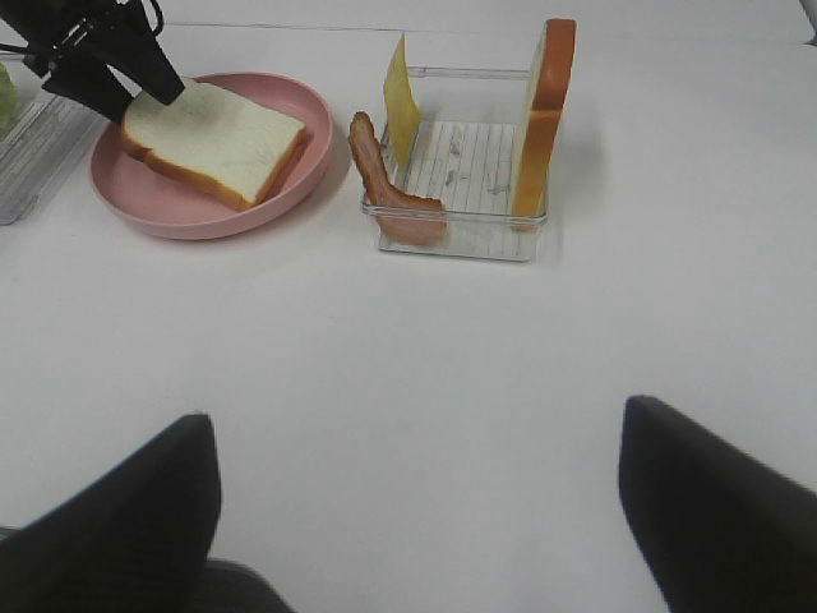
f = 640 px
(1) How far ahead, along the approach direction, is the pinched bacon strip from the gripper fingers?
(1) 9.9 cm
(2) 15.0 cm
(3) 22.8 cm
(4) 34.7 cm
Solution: (4)
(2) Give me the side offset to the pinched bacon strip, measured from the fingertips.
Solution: Right by 1.9 cm.
